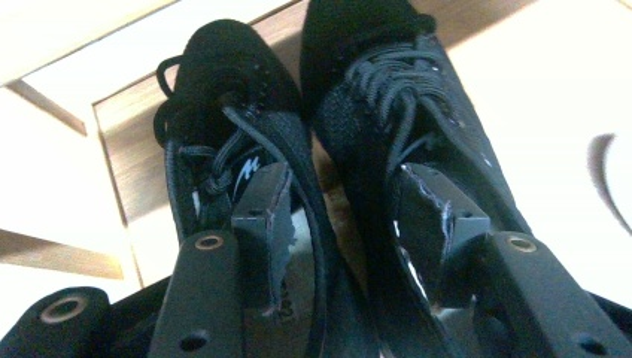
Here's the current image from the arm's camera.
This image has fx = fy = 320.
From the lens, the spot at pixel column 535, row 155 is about 223 millimetres away.
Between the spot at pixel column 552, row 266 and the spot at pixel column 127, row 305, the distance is 85 millimetres.
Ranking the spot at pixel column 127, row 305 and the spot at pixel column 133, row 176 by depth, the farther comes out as the spot at pixel column 133, row 176.
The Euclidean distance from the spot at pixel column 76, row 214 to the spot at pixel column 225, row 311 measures 264 millimetres.
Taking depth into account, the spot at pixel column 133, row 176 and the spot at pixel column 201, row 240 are 216 millimetres apart.
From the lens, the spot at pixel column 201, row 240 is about 73 millimetres away.
